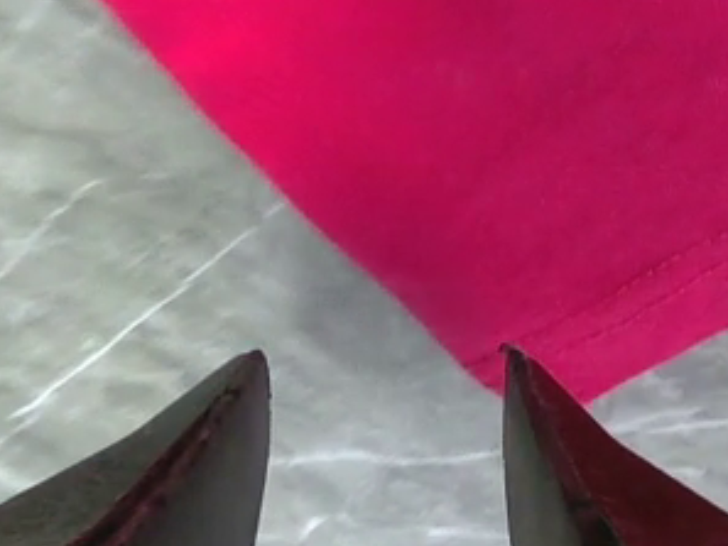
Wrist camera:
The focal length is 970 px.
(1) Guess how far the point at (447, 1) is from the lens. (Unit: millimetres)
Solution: 119
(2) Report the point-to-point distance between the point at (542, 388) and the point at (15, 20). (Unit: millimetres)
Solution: 82
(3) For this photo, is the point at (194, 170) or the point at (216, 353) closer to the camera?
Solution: point at (194, 170)
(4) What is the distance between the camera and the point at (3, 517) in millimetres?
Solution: 89
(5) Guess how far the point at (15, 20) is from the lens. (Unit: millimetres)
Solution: 122
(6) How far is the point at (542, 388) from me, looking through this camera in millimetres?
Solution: 128
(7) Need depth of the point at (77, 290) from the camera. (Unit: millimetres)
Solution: 159
